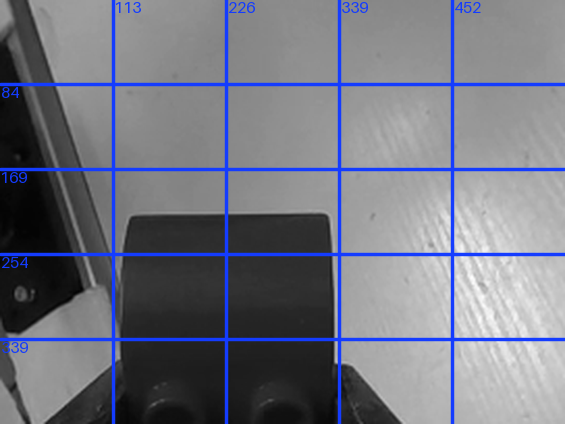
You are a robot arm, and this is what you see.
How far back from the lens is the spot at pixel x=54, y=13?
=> 55.8 cm.
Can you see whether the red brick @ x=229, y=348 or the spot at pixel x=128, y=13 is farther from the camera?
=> The spot at pixel x=128, y=13.
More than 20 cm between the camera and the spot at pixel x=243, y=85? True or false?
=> True.
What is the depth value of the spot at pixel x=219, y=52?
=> 46.7 cm.
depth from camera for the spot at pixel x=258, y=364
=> 12.0 cm.
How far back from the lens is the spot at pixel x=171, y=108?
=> 48.3 cm.
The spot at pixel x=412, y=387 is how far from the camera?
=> 37.0 cm.
